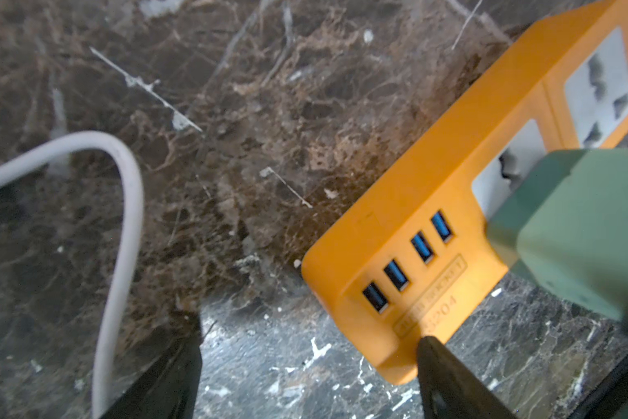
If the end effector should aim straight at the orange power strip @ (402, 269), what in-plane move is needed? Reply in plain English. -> Move 32 millimeters to the right and 28 millimeters up to align with the orange power strip @ (402, 269).
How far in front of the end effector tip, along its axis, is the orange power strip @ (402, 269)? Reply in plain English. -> 7 millimeters or so.
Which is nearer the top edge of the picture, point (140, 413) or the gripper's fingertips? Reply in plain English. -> The gripper's fingertips are closer to the top edge than point (140, 413).
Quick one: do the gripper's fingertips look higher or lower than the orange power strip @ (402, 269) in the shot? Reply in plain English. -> In the shot, the gripper's fingertips appear lower than the orange power strip @ (402, 269).
